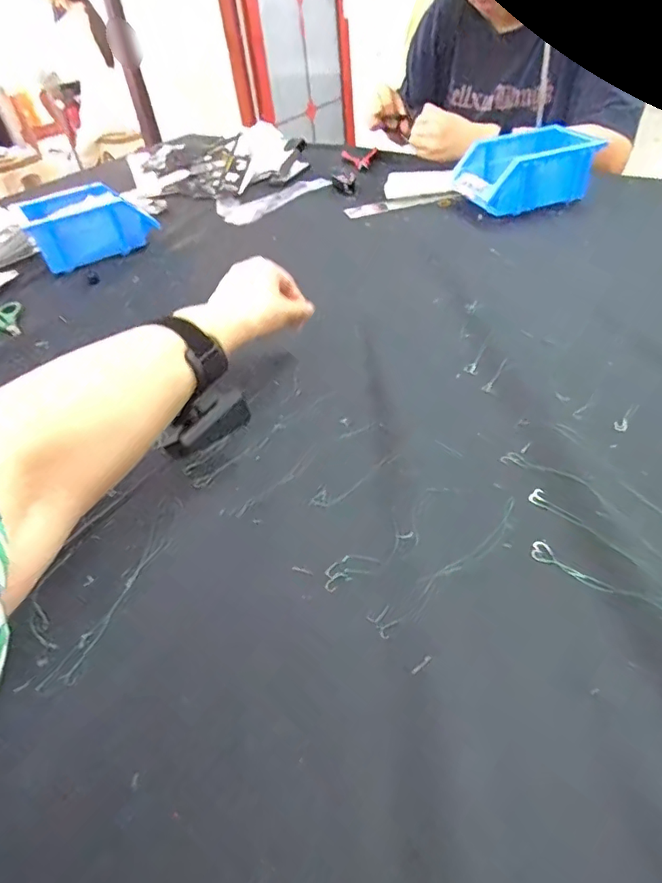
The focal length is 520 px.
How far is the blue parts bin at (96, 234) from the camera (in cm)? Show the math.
Edges: (37, 250), (153, 217)
True span ≈ 18.9 cm
Apparent span = √((153 - 37)² + (250 - 217)²) = 121 px
Depth = focal length × true span / apparent span = 520 × 18.9 / 121 = 81.2 cm
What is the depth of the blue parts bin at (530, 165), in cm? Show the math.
Edges: (452, 179), (605, 146)
True span ≈ 23.6 cm
Apparent span = √((605 - 452)² + (179 - 146)²) = 157 px
Depth = focal length × true span / apparent span = 520 × 23.6 / 157 = 78.2 cm
